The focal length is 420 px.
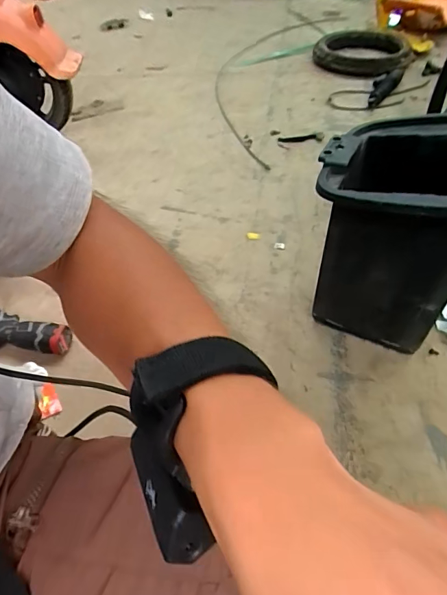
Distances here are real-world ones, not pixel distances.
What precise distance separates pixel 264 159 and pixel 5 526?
1.009 meters

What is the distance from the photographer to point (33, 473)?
0.305 meters

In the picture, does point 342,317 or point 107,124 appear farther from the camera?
point 107,124

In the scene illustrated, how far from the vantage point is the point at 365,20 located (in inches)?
72.73

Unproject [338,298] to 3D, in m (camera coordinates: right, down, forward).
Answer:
(0.187, 0.002, 0.686)

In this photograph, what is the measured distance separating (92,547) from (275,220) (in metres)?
0.809

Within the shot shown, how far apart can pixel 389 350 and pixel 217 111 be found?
2.934ft

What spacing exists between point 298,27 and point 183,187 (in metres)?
1.077

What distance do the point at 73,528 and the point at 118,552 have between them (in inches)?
1.31

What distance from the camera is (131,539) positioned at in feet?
0.918

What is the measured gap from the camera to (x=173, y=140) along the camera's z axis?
118.8 cm

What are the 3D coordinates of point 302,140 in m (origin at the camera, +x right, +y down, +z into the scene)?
(0.221, -0.438, 1.171)

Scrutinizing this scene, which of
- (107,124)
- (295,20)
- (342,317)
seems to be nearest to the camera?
(342,317)

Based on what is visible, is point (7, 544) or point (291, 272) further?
point (291, 272)

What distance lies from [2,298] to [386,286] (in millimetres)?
710

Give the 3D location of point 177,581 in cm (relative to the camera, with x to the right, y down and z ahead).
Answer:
(-3.0, 18.6, 27.6)

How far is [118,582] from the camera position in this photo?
27.1 cm

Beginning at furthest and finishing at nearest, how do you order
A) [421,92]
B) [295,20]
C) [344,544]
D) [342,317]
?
1. [295,20]
2. [421,92]
3. [342,317]
4. [344,544]

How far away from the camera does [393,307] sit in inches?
25.21

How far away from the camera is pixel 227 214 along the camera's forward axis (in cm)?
100.6

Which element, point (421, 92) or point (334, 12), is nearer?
point (421, 92)

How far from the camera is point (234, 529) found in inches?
5.60

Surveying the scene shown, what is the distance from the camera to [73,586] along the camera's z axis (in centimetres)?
26.6
